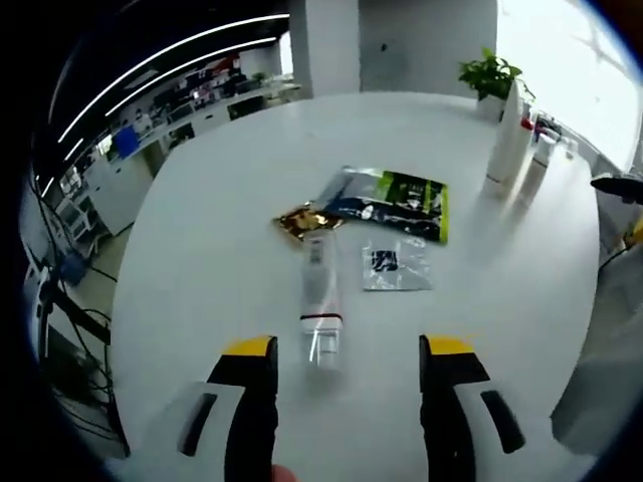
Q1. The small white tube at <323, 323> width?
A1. 2.4 centimeters.

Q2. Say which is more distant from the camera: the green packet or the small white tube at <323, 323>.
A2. The green packet.

